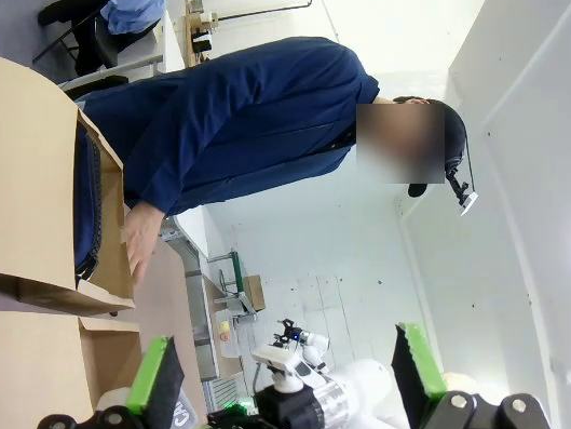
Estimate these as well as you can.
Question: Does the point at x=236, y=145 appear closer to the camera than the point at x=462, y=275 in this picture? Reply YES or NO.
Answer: YES.

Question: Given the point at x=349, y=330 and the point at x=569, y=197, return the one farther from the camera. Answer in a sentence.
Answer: The point at x=349, y=330, it's more distant.

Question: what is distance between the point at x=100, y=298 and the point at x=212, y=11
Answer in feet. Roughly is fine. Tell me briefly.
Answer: ~8 ft

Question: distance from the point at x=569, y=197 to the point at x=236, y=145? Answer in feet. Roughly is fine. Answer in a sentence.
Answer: It's about 6 ft.

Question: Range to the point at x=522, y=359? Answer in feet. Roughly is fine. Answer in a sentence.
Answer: The depth is 7 ft.

